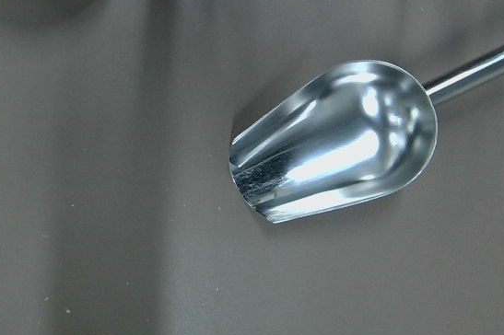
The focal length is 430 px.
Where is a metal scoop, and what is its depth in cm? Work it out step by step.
Pixel: (349, 139)
Opposite edges: (357, 62), (390, 192)
Size in pixels = sqrt((390 - 357)^2 + (192 - 62)^2) = 134 px
Actual size: about 9.5 cm
Depth = focal length * actual size / size in pixels = 430 * 9.5 / 134 = 30.5 cm
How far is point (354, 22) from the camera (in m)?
0.33
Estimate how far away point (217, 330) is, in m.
0.33
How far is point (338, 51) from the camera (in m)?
0.33
